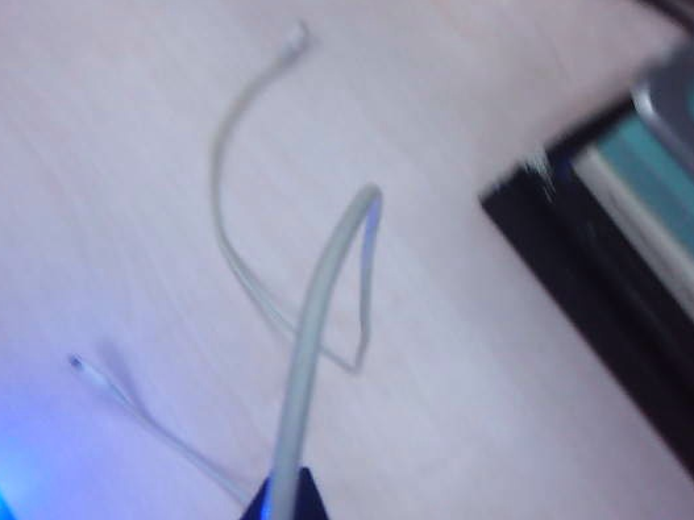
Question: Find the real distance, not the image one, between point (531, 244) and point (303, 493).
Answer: About 31.5 centimeters.

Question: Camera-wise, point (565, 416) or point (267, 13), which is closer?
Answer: Point (565, 416).

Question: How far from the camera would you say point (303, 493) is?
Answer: About 9.0 centimeters.

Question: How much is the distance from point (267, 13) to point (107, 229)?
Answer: About 19.1 centimeters.

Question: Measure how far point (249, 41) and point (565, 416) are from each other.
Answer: About 32.3 centimeters.

